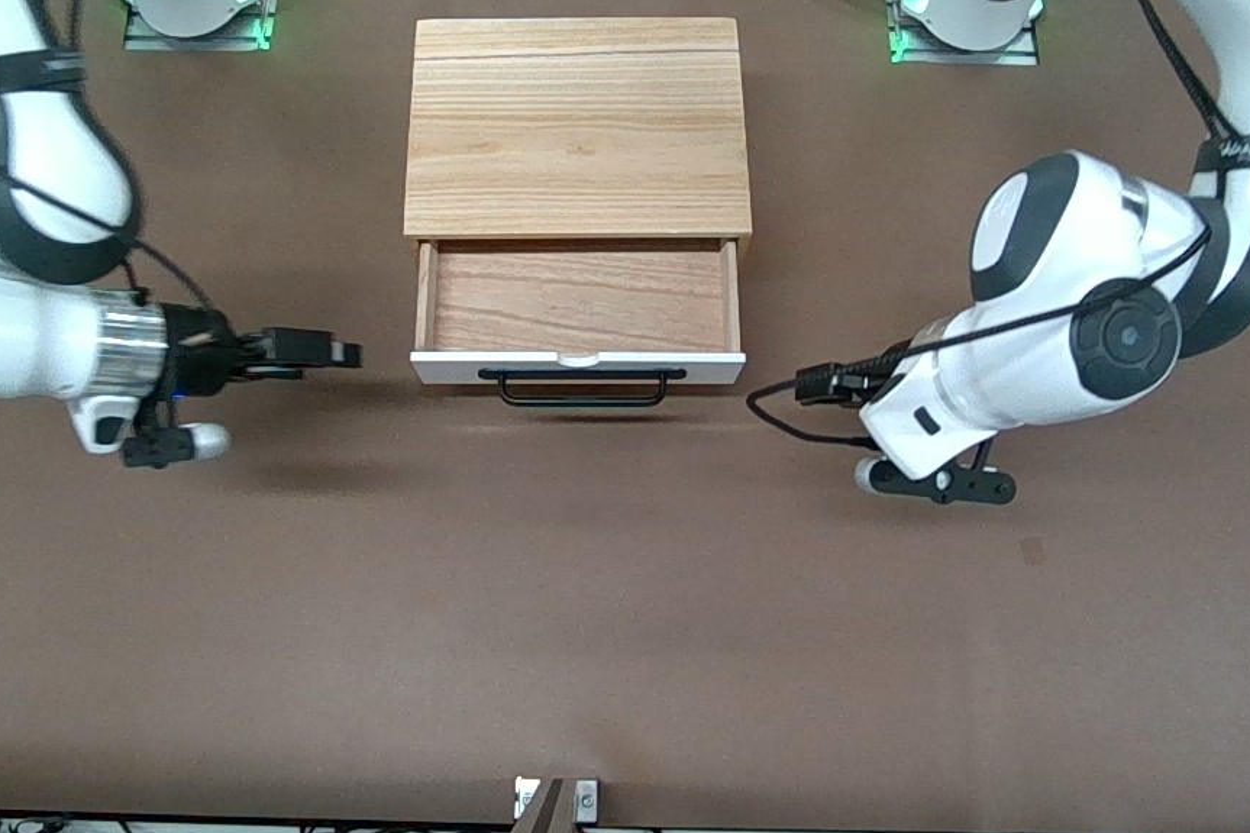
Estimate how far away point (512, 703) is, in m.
0.996
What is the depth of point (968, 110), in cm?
122.7
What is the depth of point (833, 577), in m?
1.041
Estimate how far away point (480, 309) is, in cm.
100.3
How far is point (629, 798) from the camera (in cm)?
95.4
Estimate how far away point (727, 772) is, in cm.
97.6
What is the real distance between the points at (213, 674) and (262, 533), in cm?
15.4
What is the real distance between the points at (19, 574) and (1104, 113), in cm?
143.1
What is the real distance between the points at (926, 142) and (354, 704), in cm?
96.5
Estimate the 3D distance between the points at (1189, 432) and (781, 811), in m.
0.641
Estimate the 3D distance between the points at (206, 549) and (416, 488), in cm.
23.9
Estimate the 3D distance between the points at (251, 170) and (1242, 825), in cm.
132.6
